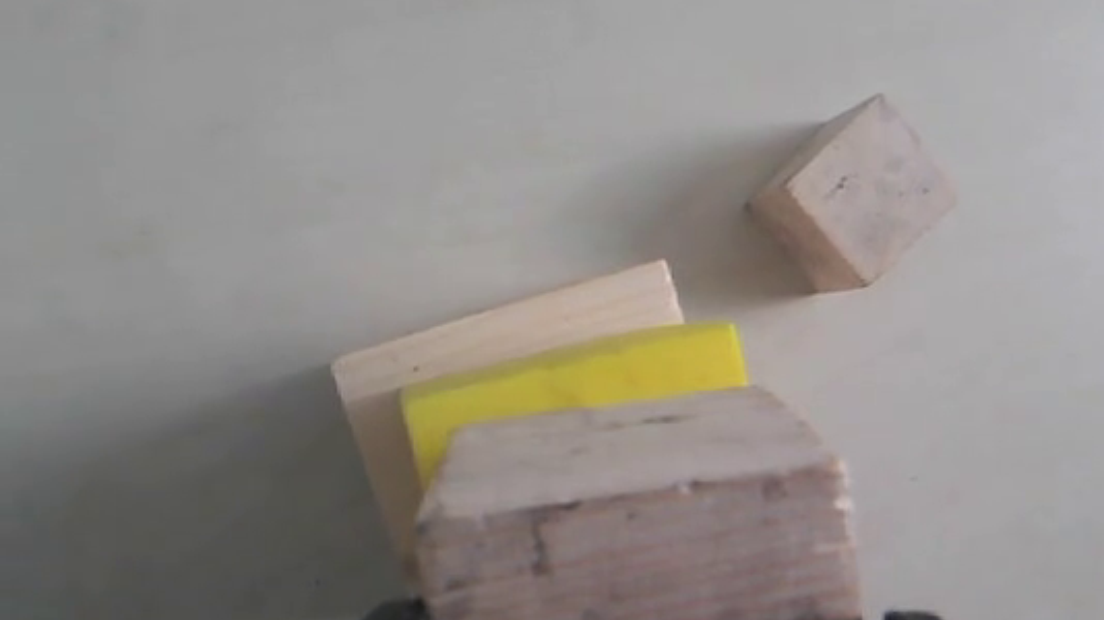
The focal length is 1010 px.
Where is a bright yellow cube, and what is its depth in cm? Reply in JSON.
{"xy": [646, 364], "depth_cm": 17.9}
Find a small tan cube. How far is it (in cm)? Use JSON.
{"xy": [861, 193], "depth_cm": 29.0}
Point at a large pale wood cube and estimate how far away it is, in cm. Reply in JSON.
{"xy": [641, 585], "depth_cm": 11.2}
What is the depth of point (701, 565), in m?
0.112
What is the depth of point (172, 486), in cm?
29.0
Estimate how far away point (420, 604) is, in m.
0.115
